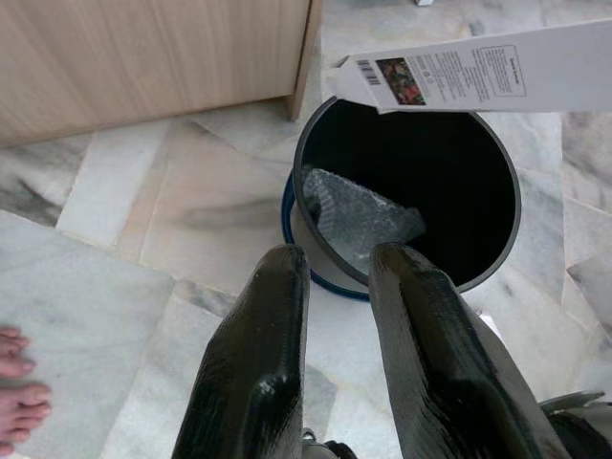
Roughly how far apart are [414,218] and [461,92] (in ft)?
1.225

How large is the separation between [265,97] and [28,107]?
14.28 inches

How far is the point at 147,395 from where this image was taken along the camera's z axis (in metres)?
0.619

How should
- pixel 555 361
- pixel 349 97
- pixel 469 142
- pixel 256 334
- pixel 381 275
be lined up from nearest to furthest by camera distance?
pixel 256 334 → pixel 381 275 → pixel 349 97 → pixel 469 142 → pixel 555 361

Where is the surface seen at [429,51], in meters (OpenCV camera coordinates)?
(0.094, -0.134, 0.297)

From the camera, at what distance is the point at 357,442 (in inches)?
25.12

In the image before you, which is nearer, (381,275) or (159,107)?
(381,275)

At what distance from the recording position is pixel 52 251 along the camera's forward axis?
66.1cm

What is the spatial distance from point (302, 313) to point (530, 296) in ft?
2.829

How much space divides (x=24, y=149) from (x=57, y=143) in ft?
0.179

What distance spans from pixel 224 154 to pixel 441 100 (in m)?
0.508

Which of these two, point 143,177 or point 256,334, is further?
point 143,177

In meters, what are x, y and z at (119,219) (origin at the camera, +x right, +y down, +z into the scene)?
(-0.333, -0.014, 0.692)

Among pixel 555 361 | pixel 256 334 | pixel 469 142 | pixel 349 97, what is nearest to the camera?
pixel 256 334

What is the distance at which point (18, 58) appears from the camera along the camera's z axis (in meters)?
0.478

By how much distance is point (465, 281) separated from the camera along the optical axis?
475 mm

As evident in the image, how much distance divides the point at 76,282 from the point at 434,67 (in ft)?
2.081

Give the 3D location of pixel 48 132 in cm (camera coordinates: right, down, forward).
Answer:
(-41.8, -15.3, 63.2)

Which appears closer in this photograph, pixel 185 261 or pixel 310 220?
pixel 310 220

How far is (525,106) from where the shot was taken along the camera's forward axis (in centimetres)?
29.2

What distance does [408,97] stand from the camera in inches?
13.87

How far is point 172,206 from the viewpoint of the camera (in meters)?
0.714

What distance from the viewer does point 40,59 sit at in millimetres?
487
